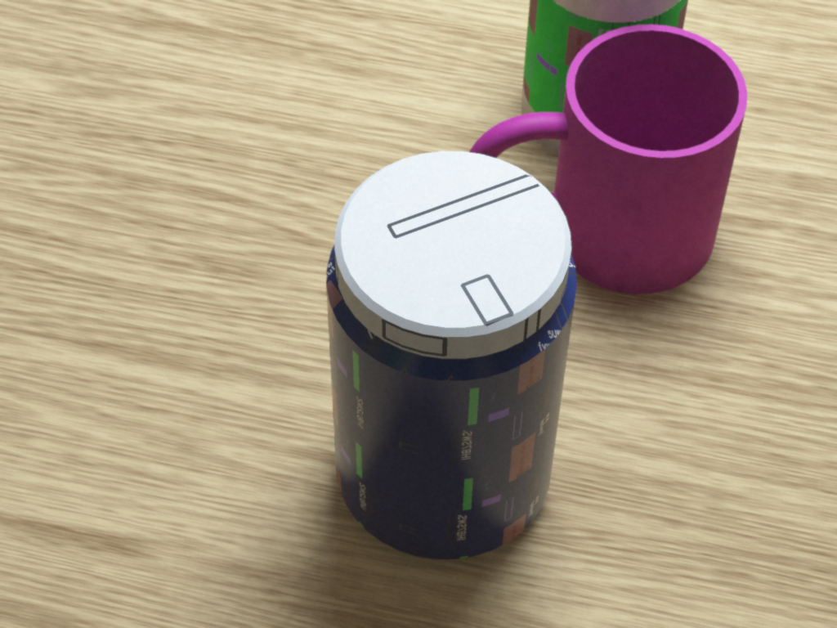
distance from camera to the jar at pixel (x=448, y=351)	20.4 in
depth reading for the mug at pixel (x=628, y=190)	25.2 in
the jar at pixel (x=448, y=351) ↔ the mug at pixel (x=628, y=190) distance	6.0 in
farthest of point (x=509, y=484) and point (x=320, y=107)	point (x=320, y=107)
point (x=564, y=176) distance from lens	26.3 in
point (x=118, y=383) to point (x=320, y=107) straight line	6.2 in
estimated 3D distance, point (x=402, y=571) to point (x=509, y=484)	2.3 in
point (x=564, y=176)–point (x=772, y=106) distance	5.1 in
